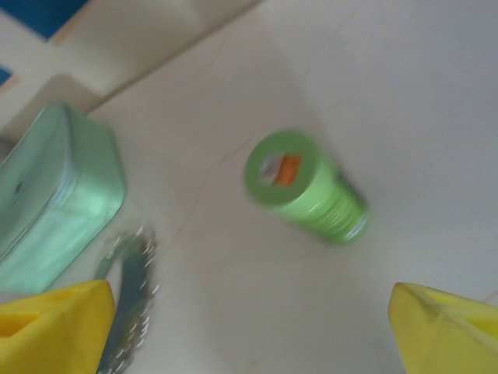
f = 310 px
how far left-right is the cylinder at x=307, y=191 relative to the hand My estimate is 2.9 centimeters right.
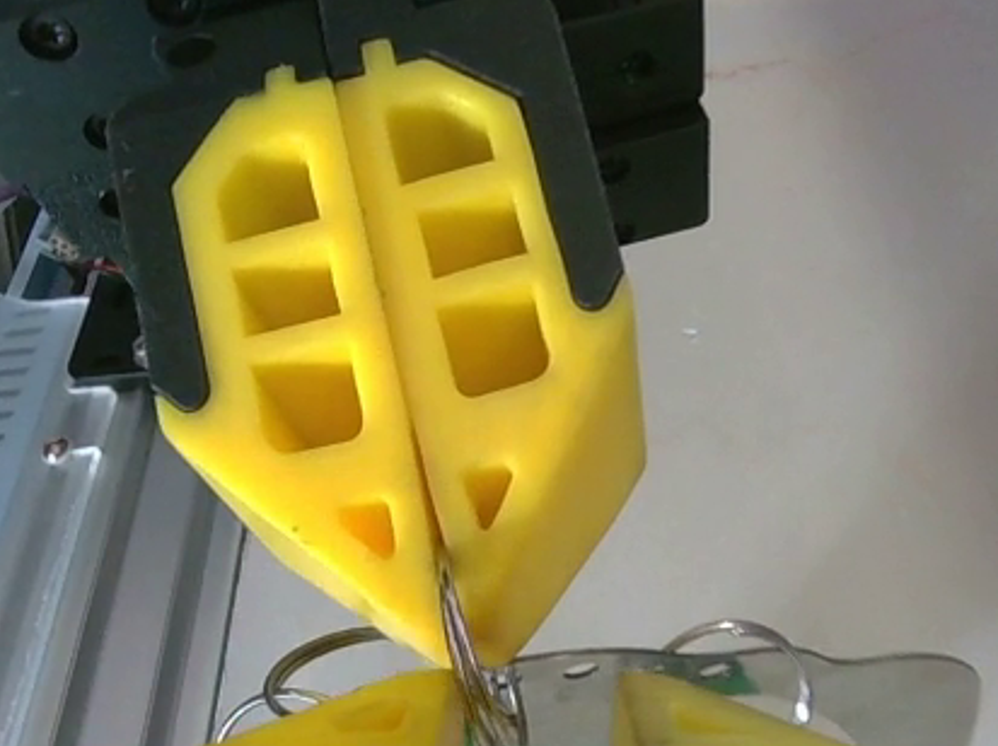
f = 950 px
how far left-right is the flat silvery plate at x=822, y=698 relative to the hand My estimate is 8.4 centimeters right.
